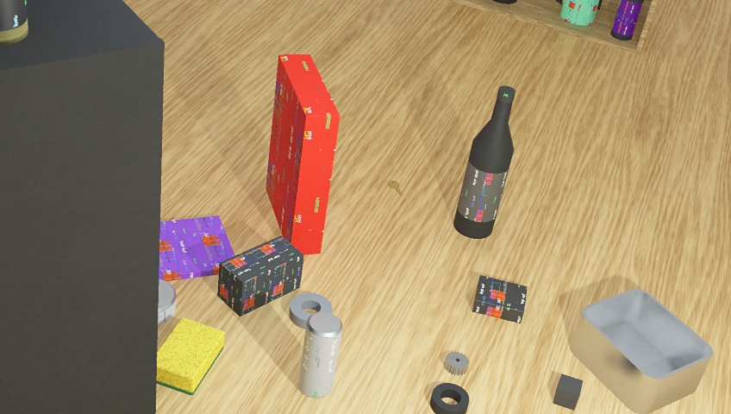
Checking pixel [85, 248] against the can seen at [320, 354], the one with less depth is pixel [85, 248].
The depth at the box seen at [301, 152] is 1.67 m.
The photo places pixel [493, 212] at a depth of 1.89 m.
